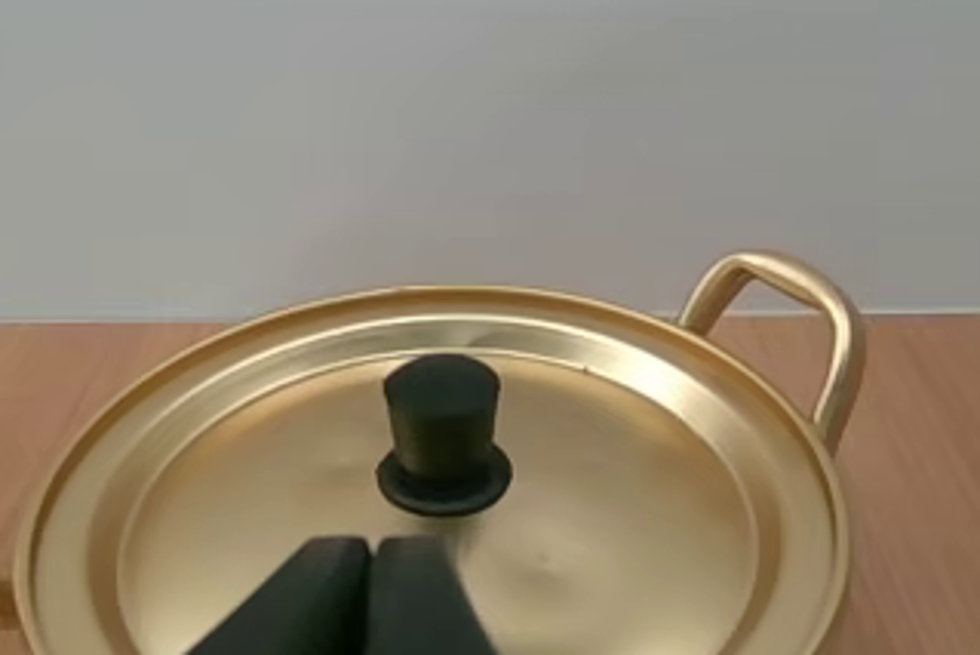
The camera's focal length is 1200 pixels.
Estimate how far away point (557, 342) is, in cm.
29.8
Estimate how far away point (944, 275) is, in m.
0.443
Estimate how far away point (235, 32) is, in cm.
39.4
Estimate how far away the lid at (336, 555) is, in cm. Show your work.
Real size ≈ 15.9 cm
Edge pixels: (16, 572), (844, 529)
Size in pixels = √((844 - 16)² + (572 - 529)²) = 829 px
Depth = focal length × real size / size in pixels = 1200 × 15.9 / 829 = 23.0 cm
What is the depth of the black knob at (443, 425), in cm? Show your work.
Real size ≈ 3.2 cm
Edge pixels: (443, 355), (443, 515)
Size in pixels = 515 - 355 = 160 px
Depth = focal length × real size / size in pixels = 1200 × 3.2 / 160 = 24.0 cm
